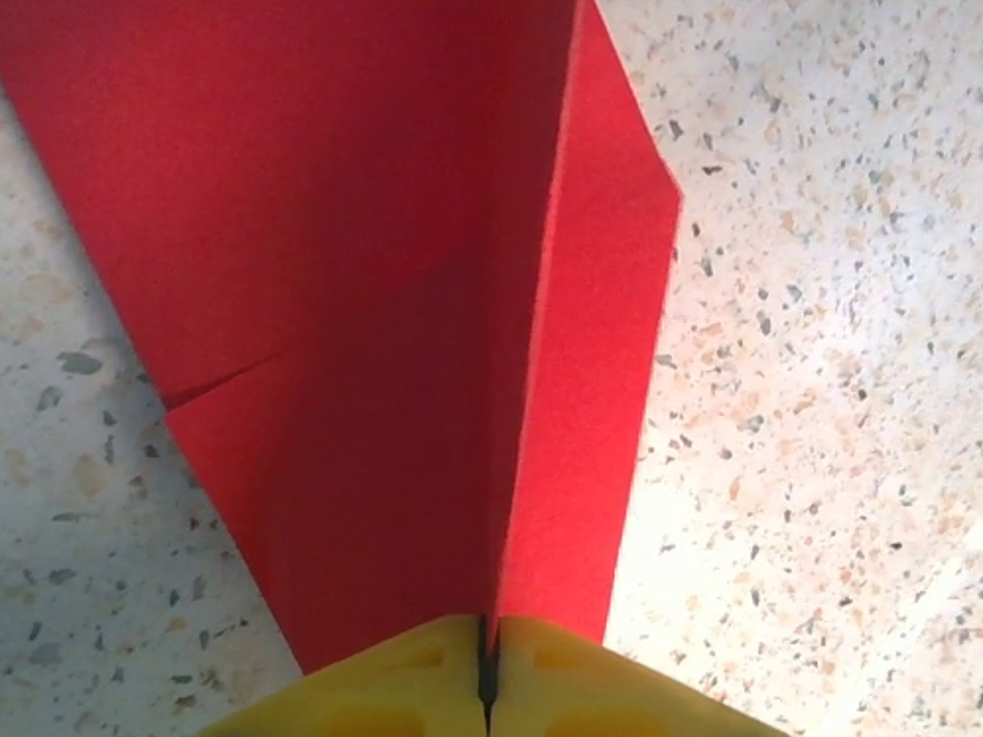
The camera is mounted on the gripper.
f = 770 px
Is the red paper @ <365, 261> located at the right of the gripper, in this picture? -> Nope
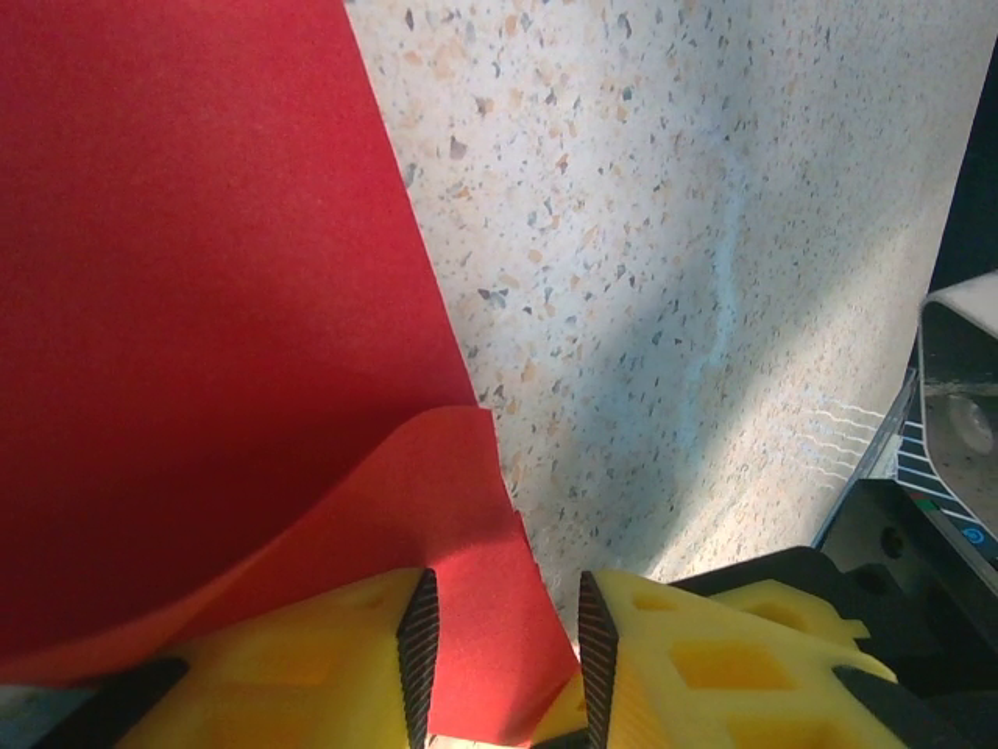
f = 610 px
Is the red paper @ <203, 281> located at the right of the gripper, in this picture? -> Nope
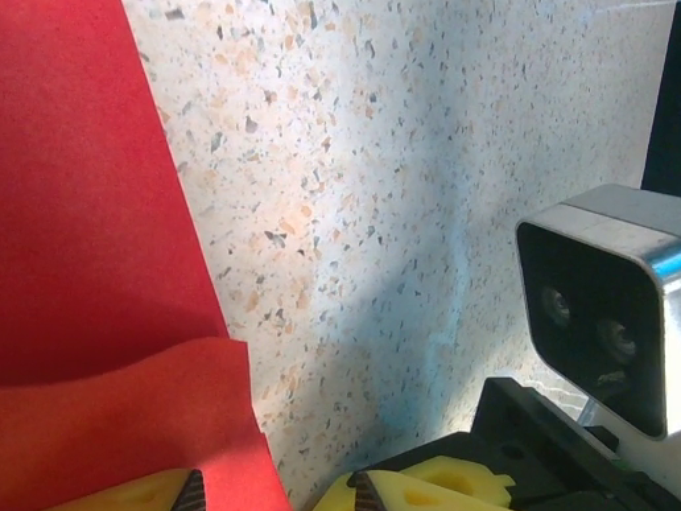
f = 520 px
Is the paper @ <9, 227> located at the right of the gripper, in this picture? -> Nope
